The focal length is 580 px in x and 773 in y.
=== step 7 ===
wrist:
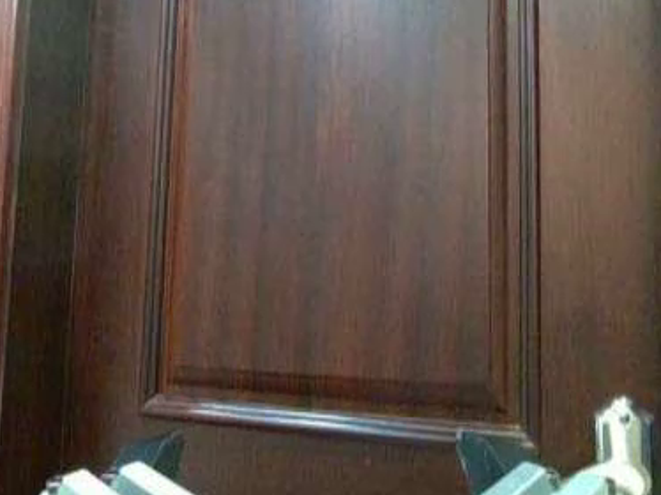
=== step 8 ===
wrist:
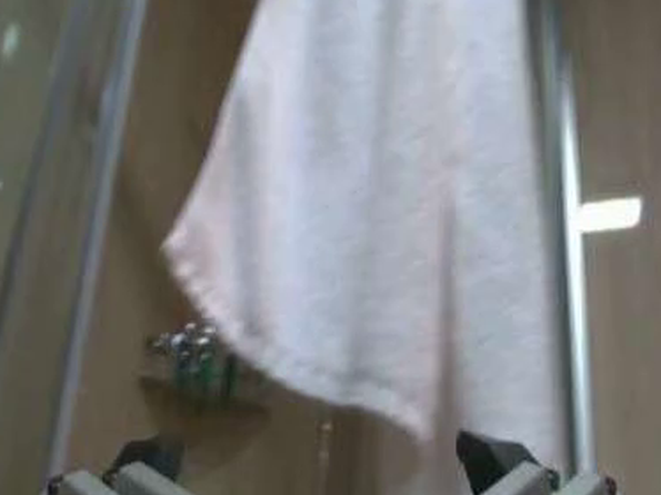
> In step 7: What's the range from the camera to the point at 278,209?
65.9 centimeters
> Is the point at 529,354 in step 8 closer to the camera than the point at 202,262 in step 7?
yes
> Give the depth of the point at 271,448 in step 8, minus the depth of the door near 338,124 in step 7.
74.5 centimeters
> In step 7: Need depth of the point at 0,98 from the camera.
65.6 centimeters
